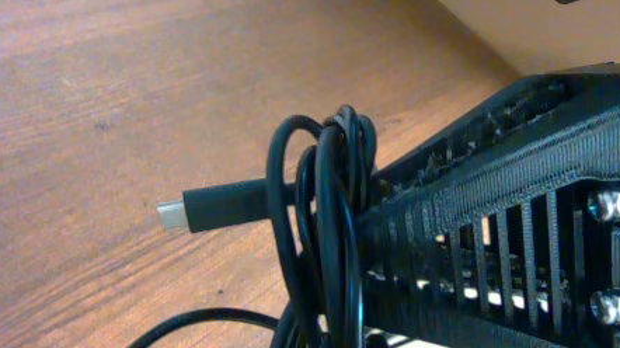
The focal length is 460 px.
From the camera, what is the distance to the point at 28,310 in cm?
35.3

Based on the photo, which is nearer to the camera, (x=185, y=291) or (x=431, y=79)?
(x=185, y=291)

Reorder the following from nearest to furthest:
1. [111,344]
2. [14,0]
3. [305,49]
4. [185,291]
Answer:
[111,344], [185,291], [14,0], [305,49]

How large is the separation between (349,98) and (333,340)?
1.848 ft

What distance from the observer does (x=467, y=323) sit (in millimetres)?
93

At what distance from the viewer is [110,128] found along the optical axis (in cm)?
47.3

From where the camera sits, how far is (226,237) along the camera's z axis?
0.440 metres

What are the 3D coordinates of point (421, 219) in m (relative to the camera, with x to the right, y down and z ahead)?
(0.024, 0.010, 0.095)

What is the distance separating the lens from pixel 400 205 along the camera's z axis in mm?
96

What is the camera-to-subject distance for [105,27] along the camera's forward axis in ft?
1.820

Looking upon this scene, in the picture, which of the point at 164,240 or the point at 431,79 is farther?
the point at 431,79

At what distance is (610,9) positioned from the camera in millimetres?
713

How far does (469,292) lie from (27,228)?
0.393m

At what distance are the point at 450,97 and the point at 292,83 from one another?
27.3 cm

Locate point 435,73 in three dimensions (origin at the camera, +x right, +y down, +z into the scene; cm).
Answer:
(20.9, -16.7, 74.7)

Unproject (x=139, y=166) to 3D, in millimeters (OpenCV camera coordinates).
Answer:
(-162, -7, 458)

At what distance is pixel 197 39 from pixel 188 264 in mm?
309

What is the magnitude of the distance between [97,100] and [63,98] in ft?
0.095

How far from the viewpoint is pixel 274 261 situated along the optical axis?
1.447 ft

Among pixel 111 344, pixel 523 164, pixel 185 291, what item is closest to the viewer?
pixel 523 164

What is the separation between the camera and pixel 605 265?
0.265 feet

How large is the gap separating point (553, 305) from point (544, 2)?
0.852 m

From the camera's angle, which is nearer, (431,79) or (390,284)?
(390,284)
